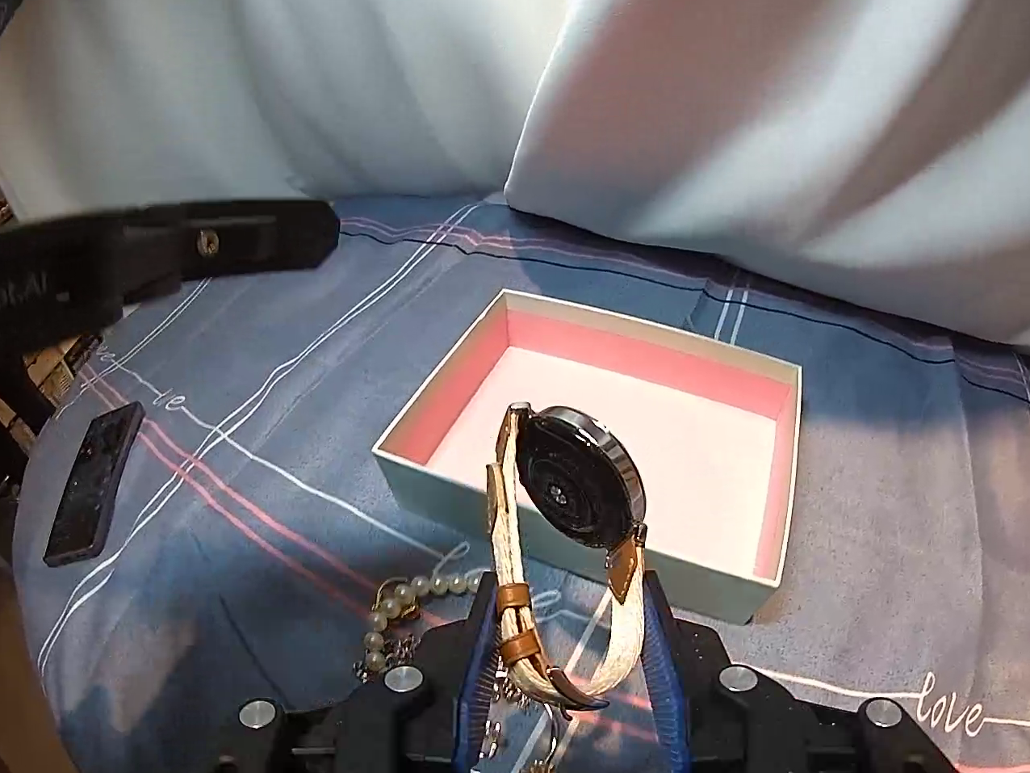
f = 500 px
The pink-lined box near <704, 413> appears at a camera distance of 31.4 centimetres.
The breadth of the tan-strapped watch near <574, 468> is about 3.6 centimetres.
The camera is separated from the tan-strapped watch near <574, 468> by 12.4 centimetres.
The real-world distance between the tan-strapped watch near <574, 468> and the pink-lined box near <704, 413> is approximately 21.1 centimetres.
